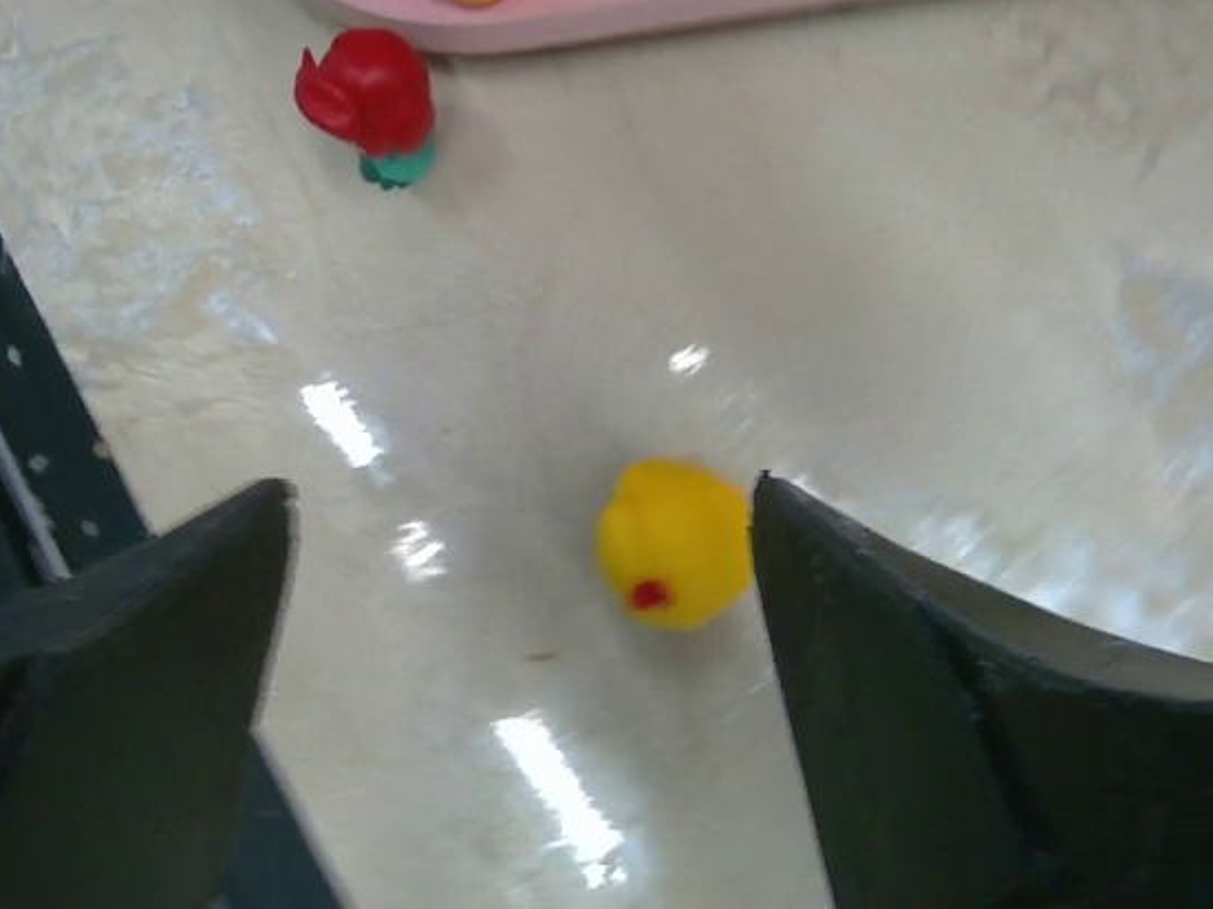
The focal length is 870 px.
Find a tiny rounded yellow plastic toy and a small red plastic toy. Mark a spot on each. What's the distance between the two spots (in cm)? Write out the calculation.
Tiny rounded yellow plastic toy: pixel (678, 543), depth ≈ 18.3 cm
Small red plastic toy: pixel (371, 98), depth ≈ 22.6 cm
Difference across the image ≈ 13.1 cm
Depth difference = 22.6 − 18.3 = 4.3 cm
Straight-line distance = √(difference across the image² + depth difference²) = √(13.1² + 4.3²) = 13.8 cm
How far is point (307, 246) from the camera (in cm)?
27.2
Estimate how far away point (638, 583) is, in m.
0.184
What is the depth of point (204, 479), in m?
0.261
